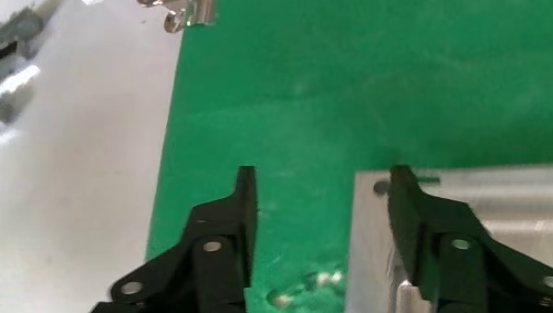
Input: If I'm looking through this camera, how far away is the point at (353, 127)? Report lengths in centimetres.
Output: about 24.4 centimetres
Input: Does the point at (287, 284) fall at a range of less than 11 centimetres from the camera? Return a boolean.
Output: false
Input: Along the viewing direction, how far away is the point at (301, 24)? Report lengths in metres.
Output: about 0.289 metres
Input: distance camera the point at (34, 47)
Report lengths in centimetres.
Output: about 59.9 centimetres
